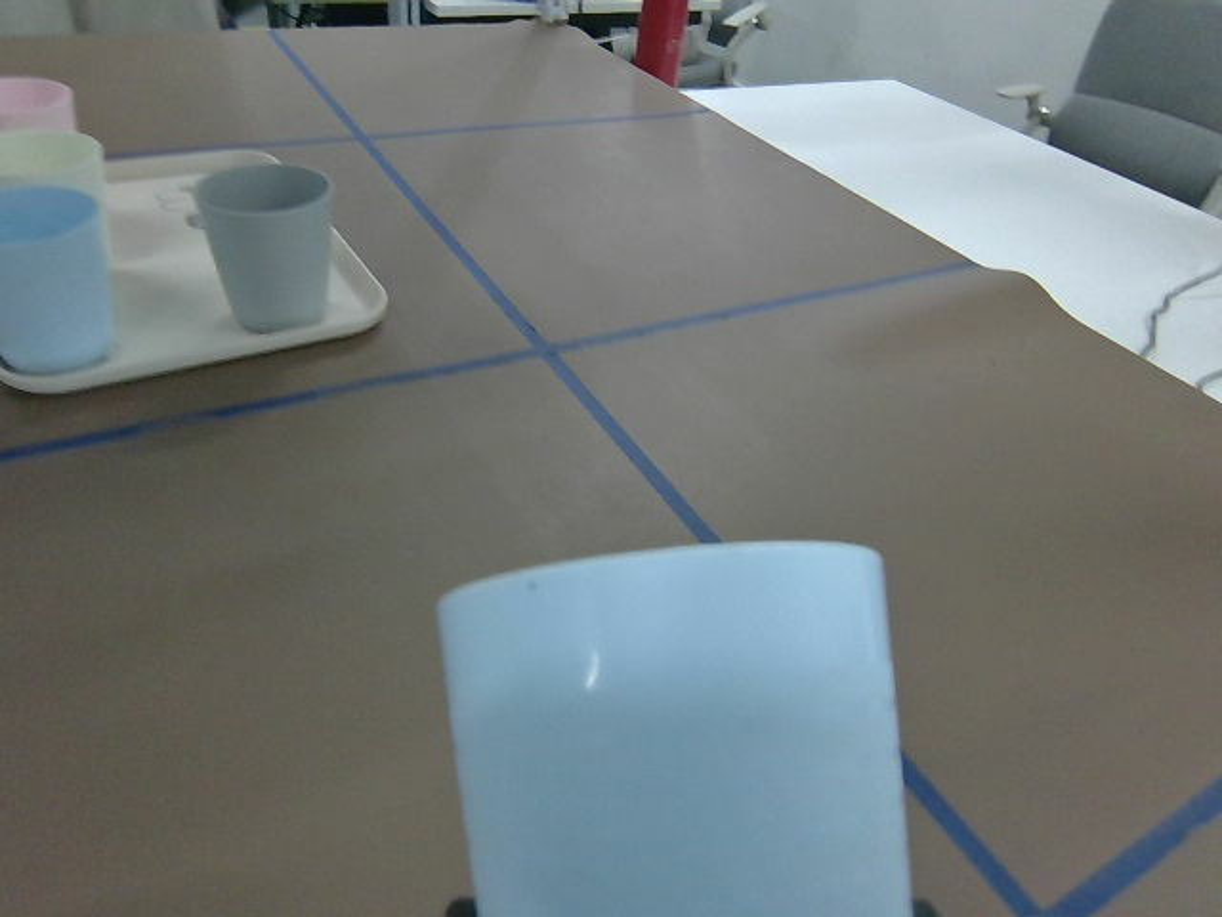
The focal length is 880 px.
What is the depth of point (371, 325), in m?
0.56
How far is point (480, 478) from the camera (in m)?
0.46
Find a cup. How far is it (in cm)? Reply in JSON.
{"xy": [676, 734], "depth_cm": 10.7}
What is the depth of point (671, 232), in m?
0.72
